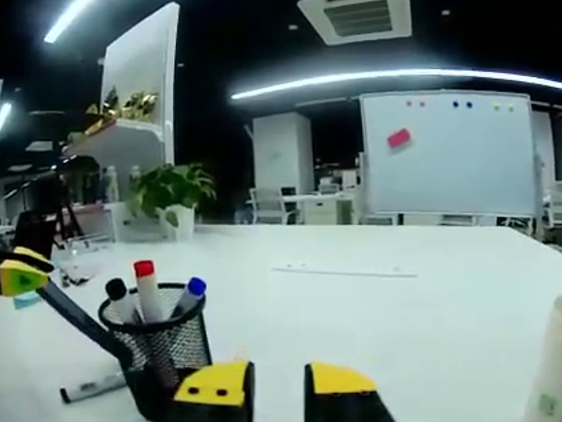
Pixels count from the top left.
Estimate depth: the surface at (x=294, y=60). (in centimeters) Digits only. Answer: 343.9
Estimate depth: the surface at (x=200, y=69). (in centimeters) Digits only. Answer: 344.2
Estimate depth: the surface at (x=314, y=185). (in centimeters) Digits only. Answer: 649.9
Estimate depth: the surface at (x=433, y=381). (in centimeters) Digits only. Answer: 19.0
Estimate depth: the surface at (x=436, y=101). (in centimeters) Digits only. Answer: 110.4
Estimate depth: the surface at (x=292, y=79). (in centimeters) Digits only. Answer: 405.2
